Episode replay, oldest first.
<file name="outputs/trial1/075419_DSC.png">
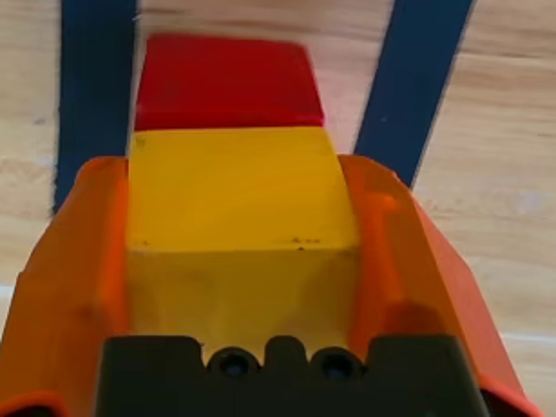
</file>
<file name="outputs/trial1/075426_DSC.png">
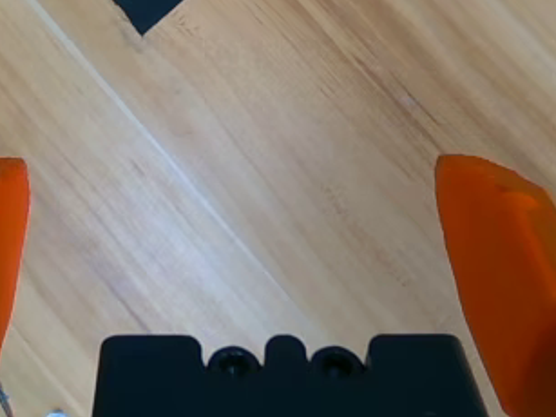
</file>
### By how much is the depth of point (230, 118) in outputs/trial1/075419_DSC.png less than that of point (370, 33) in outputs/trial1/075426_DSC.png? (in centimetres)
18.5 centimeters

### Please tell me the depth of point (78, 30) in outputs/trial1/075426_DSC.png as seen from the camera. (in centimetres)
33.3 centimeters

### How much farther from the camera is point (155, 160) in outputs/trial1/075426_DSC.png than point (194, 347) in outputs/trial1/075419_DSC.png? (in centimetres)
25.1 centimeters

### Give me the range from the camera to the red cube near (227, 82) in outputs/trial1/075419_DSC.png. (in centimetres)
15.5 centimeters

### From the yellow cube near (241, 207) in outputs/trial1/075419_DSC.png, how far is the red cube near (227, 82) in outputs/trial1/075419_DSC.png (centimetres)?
4.1 centimeters

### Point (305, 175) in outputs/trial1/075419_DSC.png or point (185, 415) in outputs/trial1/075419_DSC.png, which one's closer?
point (185, 415) in outputs/trial1/075419_DSC.png

